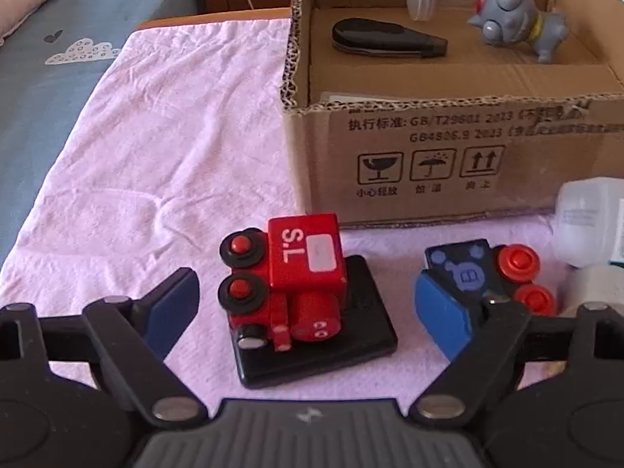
> When painting this scene from back to front, would the grey toy animal be painted before the red toy train?
yes
> Would turning the camera to the right make the grey toy animal drift toward the edge of the frame?
no
> From the camera's view, would pushing the red toy train on its left side make it slide toward the grey toy animal?
yes
